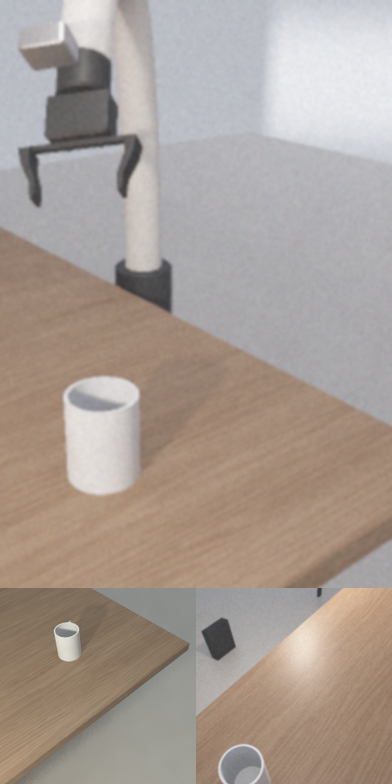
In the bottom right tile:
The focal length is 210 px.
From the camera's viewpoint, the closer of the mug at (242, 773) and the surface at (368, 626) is the mug at (242, 773).
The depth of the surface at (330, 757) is 0.382 m.
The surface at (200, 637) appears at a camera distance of 2.350 m.
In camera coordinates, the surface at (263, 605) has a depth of 2.760 m.
